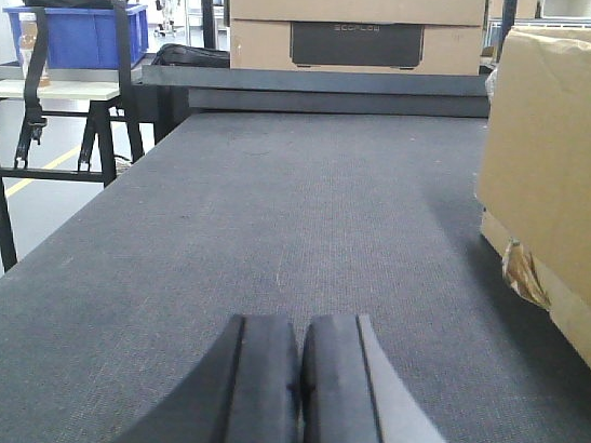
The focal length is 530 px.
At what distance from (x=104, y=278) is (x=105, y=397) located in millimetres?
149

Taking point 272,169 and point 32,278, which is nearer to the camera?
point 32,278

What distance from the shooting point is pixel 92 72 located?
1.674 meters

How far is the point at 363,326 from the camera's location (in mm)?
98

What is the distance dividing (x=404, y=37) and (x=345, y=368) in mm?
1079

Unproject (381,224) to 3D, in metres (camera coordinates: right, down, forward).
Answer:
(0.092, 0.003, 0.568)

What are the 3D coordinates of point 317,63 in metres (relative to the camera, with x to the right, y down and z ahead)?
(0.044, -0.325, 1.079)

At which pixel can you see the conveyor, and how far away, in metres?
[283, 209], 0.605 metres

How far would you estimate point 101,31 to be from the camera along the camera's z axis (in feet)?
5.344

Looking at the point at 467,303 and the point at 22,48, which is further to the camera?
the point at 22,48

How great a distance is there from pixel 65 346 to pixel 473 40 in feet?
3.238

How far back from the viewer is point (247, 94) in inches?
42.96

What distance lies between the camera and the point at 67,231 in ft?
1.765

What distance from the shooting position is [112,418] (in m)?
0.305

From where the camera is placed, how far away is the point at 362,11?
3.429 feet

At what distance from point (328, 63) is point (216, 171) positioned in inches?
18.35

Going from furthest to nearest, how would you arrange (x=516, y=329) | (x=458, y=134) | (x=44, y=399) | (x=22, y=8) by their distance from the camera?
(x=22, y=8), (x=458, y=134), (x=516, y=329), (x=44, y=399)

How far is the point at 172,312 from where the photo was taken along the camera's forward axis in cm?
40.3
